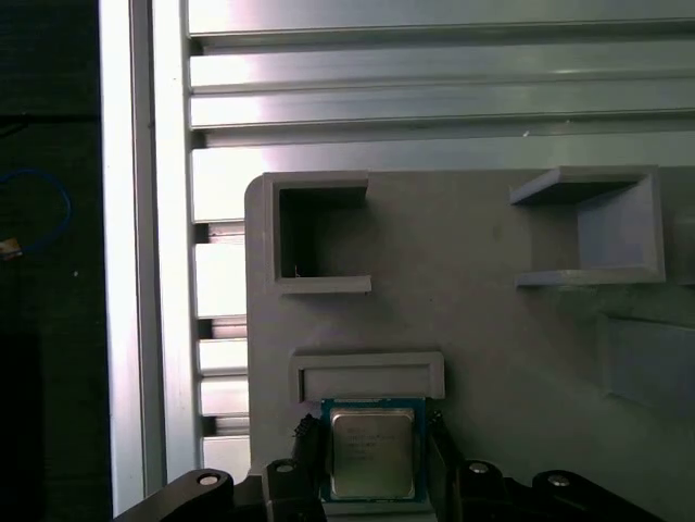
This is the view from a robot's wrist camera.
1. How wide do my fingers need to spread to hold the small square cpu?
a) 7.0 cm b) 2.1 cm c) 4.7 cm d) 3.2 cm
d
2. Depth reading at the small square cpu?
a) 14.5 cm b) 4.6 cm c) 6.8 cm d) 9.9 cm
a
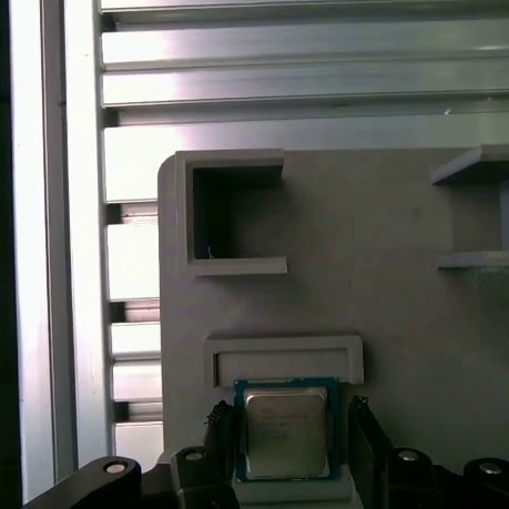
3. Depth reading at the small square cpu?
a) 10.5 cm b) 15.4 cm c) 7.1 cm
b
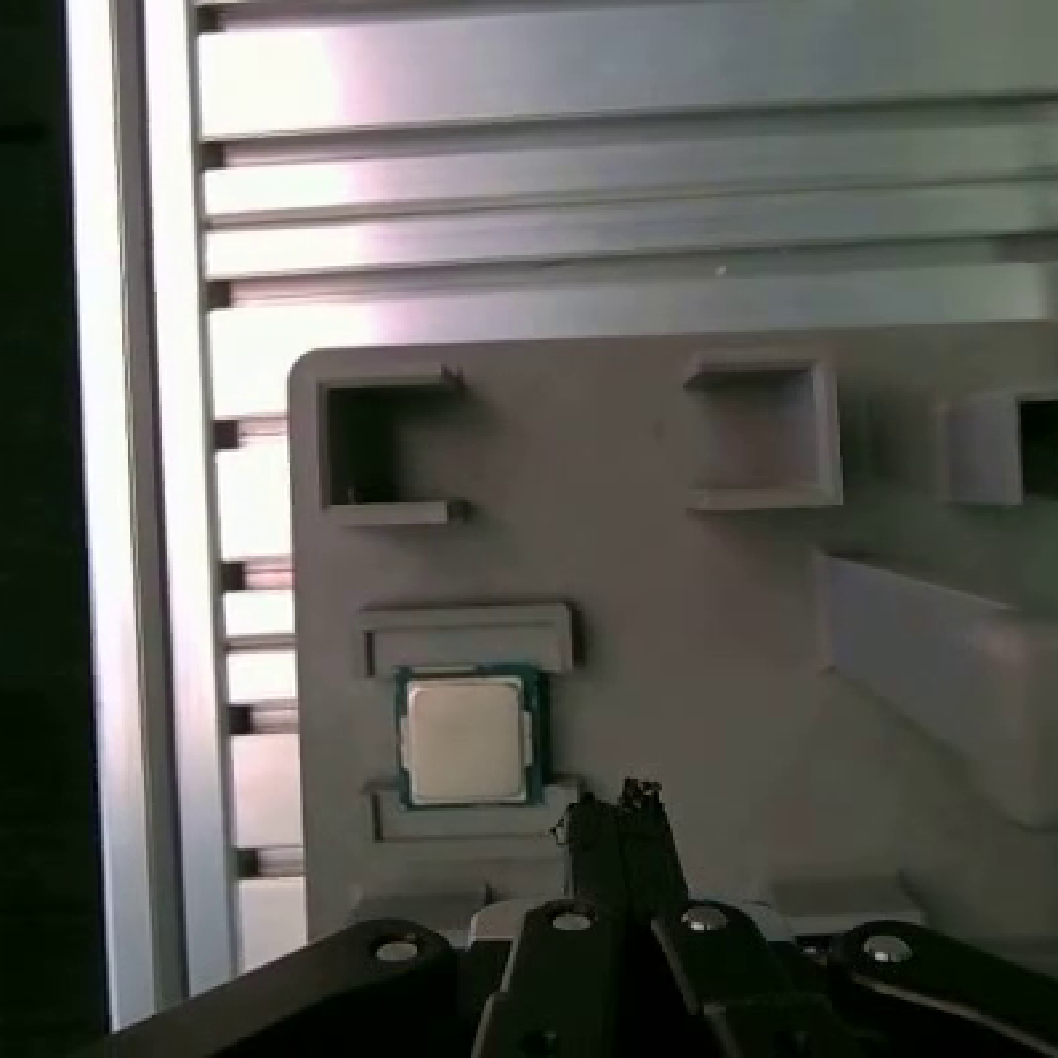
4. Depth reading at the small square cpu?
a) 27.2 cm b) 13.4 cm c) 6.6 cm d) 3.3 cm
a
